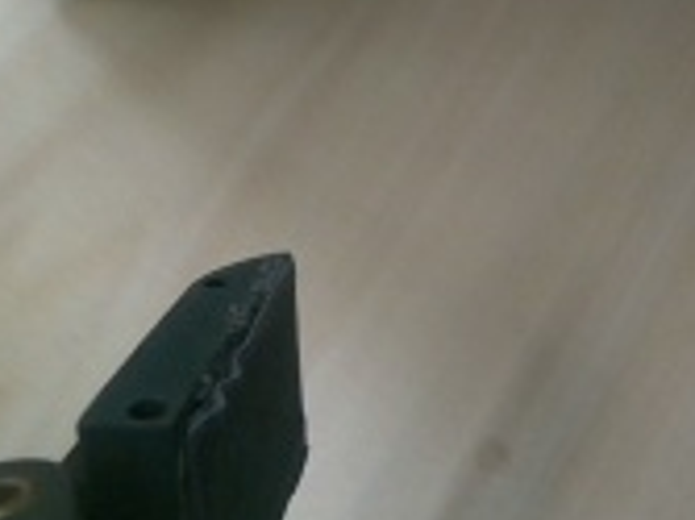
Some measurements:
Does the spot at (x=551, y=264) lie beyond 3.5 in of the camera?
Yes

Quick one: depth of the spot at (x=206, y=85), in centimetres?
20.7 cm

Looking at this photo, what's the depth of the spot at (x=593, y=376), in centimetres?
16.7 cm

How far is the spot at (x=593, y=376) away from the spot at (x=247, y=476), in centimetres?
10.1 cm

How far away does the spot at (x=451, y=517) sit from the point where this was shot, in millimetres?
159 mm

